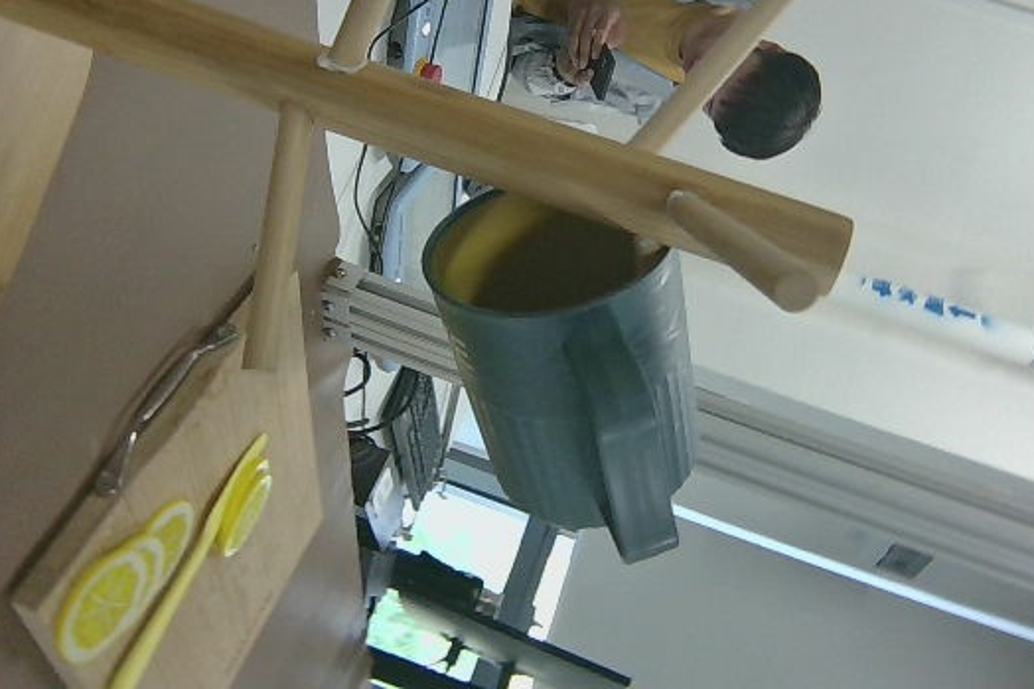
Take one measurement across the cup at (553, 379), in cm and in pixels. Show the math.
Physical size ~ 7.3 cm
Edge pixels: (473, 408), (687, 331)
Size in the image = sqrt((687 - 473)**2 + (408 - 331)**2) = 227 px
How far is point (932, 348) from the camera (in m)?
2.764
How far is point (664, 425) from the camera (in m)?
0.294
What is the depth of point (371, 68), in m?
0.274
